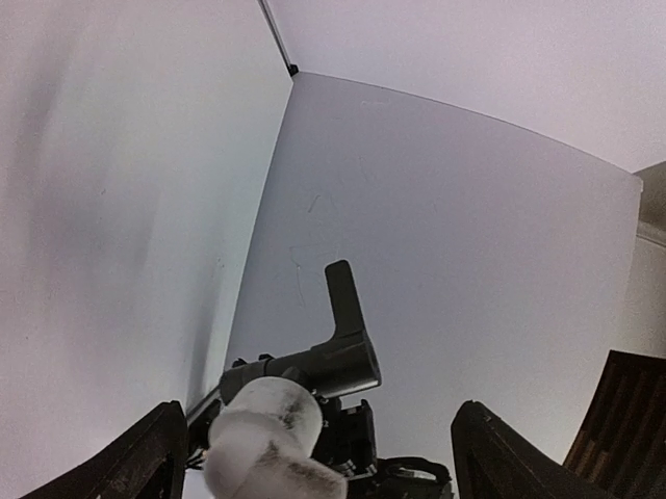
In terms of distance to the camera, between point 67,281 and point 495,381 the larger belongs to point 495,381.
As the crow flies, point 384,479 to point 584,299 is 752mm.
In camera coordinates, point 384,479 has a depth of 252mm.
Point 399,358 sits 749mm from the camera.
Between point 186,391 and point 419,479, the object deeper in the scene is point 186,391.
Relative to the camera, point 584,299 sits at a depth of 709mm.
